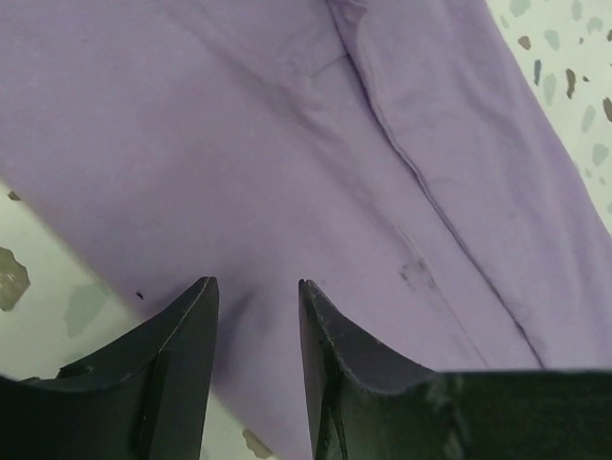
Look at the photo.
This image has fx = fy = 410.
(1) how far is the lilac cloth seen at (x=175, y=109) away from the gripper tips
Solution: Approximately 3.0 inches.
